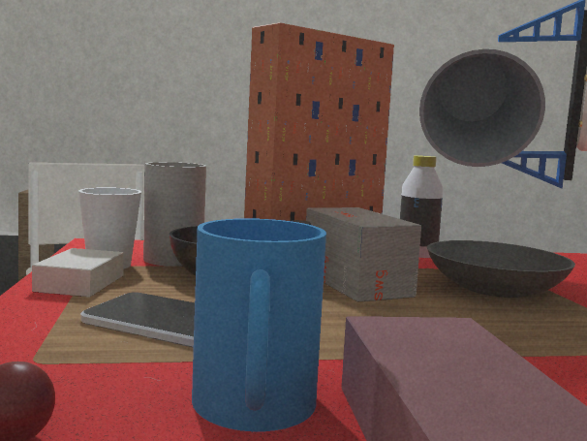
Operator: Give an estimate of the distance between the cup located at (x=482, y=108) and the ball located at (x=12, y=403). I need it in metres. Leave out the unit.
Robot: 0.410
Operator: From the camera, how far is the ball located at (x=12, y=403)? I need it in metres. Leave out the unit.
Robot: 0.275
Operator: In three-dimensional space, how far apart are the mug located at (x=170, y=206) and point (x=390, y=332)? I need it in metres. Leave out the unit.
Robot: 0.370
